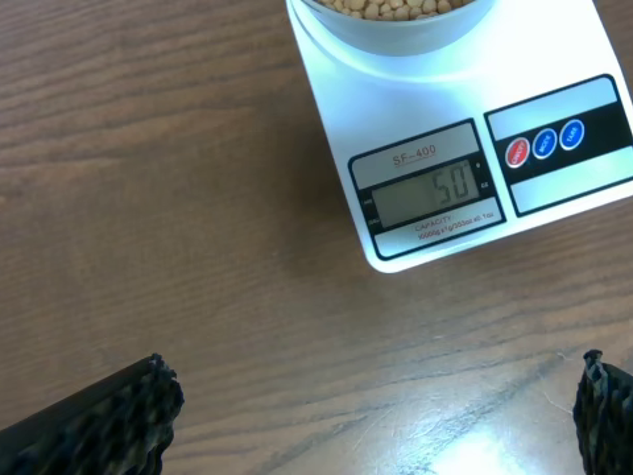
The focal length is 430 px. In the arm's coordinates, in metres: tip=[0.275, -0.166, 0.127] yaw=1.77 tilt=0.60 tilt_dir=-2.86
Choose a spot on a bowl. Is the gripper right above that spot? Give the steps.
Bowl: at (392, 38)
Going straight down, the gripper lands at: (390, 337)
Gap right in the image: about 0.002 m
Gap up in the image: about 0.130 m
Image right, in the arm's axes = (cos(yaw), sin(yaw)) = (cos(1.77), sin(1.77)) = (-0.198, 0.980)
Image up, in the arm's axes = (-sin(yaw), cos(yaw)) = (-0.980, -0.198)
Move = gap right * image right + gap up * image up = 0.002 * (-0.198, 0.980) + 0.130 * (-0.980, -0.198) = (-0.128, -0.024) m
Goal = tip + move = (0.275, -0.166) + (-0.128, -0.024) = (0.147, -0.190) m
Distance to move = sqrt((-0.128)^2 + (-0.024)^2) = 0.130 m
Lined up (within 0.02 m)? 0.130 >= 0.02, so no
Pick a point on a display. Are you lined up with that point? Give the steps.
Display: at (442, 189)
Going straight down, the gripper lands at: (390, 337)
Gap right in the image: about 0.026 m
Gap up in the image: about 0.075 m
Image right, in the arm's axes = (cos(yaw), sin(yaw)) = (cos(1.77), sin(1.77)) = (-0.198, 0.980)
Image up, in the arm's axes = (-sin(yaw), cos(yaw)) = (-0.980, -0.198)
Move = gap right * image right + gap up * image up = 0.026 * (-0.198, 0.980) + 0.075 * (-0.980, -0.198) = (-0.079, 0.011) m
Goal = tip + move = (0.275, -0.166) + (-0.079, 0.011) = (0.196, -0.155) m
Distance to move = sqrt((-0.079)^2 + 0.011^2) = 0.080 m
Lined up (within 0.02 m)? 0.080 >= 0.02, so no
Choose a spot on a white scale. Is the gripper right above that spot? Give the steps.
White scale: at (485, 133)
Going straight down, the gripper lands at: (390, 337)
Gap right in the image: about 0.048 m
Gap up in the image: about 0.103 m
Image right, in the arm's axes = (cos(yaw), sin(yaw)) = (cos(1.77), sin(1.77)) = (-0.198, 0.980)
Image up, in the arm's axes = (-sin(yaw), cos(yaw)) = (-0.980, -0.198)
Move = gap right * image right + gap up * image up = 0.048 * (-0.198, 0.980) + 0.103 * (-0.980, -0.198) = (-0.110, 0.027) m
Goal = tip + move = (0.275, -0.166) + (-0.110, 0.027) = (0.165, -0.139) m
Distance to move = sqrt((-0.110)^2 + 0.027^2) = 0.113 m
Lined up (within 0.02 m)? 0.113 >= 0.02, so no
